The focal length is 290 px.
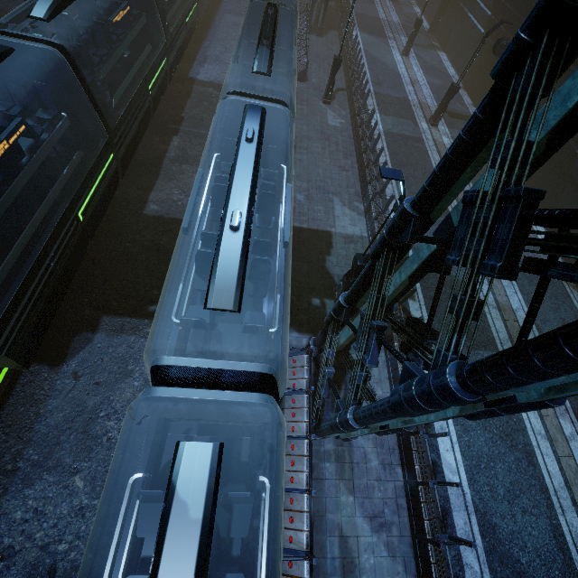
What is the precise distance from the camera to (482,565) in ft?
25.6

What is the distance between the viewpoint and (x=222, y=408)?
197 inches

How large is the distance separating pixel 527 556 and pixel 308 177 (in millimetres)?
15820

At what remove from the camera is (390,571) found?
7.40 metres

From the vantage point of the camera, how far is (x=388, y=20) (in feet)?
96.8

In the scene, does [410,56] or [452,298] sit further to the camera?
[410,56]

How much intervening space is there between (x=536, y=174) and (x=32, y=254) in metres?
24.1

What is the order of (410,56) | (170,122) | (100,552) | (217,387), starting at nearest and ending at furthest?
(217,387), (100,552), (170,122), (410,56)

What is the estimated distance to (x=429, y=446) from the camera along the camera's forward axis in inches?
359

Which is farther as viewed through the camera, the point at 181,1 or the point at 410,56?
the point at 410,56

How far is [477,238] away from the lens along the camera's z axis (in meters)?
2.98

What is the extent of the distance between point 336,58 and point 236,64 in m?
8.97

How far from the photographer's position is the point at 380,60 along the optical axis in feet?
78.5

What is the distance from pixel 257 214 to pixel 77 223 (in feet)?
20.5

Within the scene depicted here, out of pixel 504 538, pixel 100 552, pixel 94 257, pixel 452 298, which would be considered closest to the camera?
pixel 452 298

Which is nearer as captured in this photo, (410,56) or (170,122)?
(170,122)

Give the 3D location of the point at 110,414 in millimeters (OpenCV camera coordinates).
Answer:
(-5545, 3889, 8984)

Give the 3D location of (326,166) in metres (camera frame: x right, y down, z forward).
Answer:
(2.00, -6.54, 15.45)

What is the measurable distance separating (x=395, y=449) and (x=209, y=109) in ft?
66.6

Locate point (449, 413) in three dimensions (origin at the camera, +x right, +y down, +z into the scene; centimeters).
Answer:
(232, 180, 418)

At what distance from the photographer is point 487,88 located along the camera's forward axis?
21.8 metres

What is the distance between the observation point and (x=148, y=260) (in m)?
11.9

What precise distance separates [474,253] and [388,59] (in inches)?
1158
